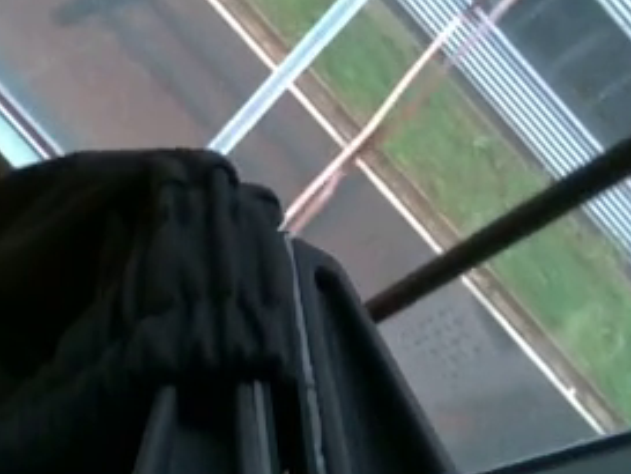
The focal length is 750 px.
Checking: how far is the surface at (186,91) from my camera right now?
1212 mm, roughly.
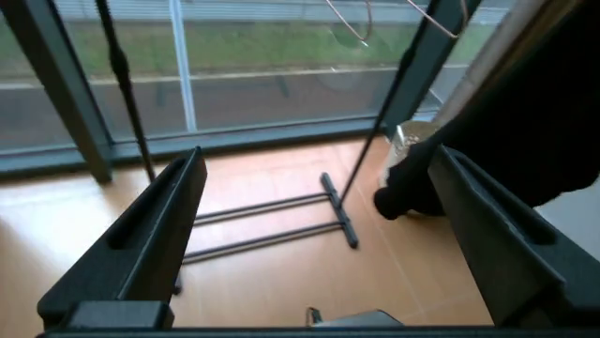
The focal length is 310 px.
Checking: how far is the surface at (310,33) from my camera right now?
1296 mm, roughly.
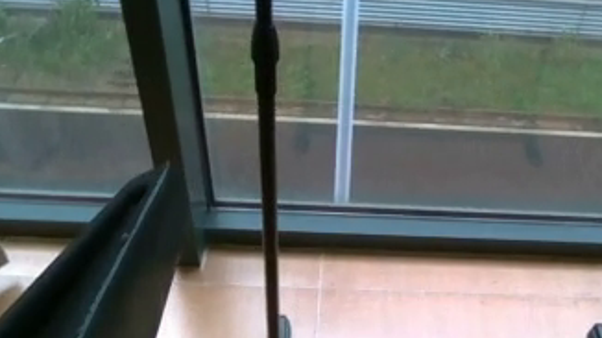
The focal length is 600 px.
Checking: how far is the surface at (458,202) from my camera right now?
1582 mm, roughly.
